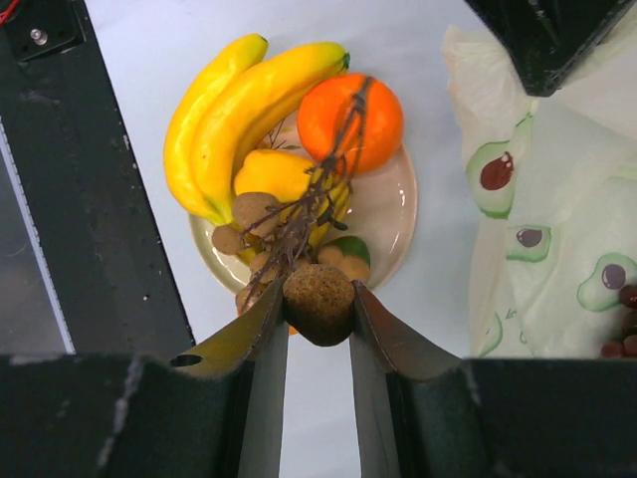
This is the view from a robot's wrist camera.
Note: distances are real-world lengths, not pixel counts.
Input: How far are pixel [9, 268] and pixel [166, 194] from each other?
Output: 18.4 cm.
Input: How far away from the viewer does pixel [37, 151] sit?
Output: 38.7 cm.
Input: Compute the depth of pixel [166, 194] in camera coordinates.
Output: 37.8 cm.
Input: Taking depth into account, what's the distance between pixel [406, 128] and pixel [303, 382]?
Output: 25.6 cm.
